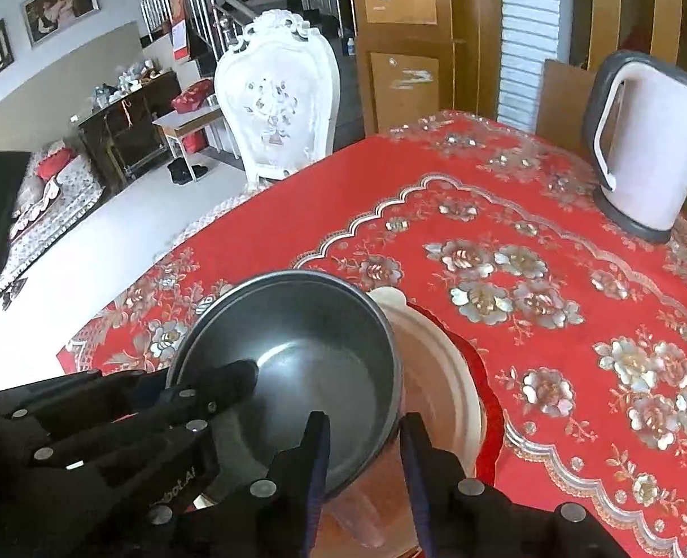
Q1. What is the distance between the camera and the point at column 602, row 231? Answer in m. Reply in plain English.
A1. The z-distance from the camera to the point at column 602, row 231 is 0.360 m.

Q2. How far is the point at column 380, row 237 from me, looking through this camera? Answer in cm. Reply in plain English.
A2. Measured from the camera, the point at column 380, row 237 is 38.5 cm away.

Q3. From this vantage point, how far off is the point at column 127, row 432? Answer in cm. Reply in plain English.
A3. The distance from the camera to the point at column 127, row 432 is 8.4 cm.

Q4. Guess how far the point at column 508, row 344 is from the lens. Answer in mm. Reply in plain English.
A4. The point at column 508, row 344 has a depth from the camera of 268 mm.

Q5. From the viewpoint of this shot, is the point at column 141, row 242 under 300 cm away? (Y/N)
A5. Y

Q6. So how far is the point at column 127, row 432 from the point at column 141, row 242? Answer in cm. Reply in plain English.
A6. Measured in 3D, the distance from the point at column 127, row 432 to the point at column 141, row 242 is 224.1 cm.

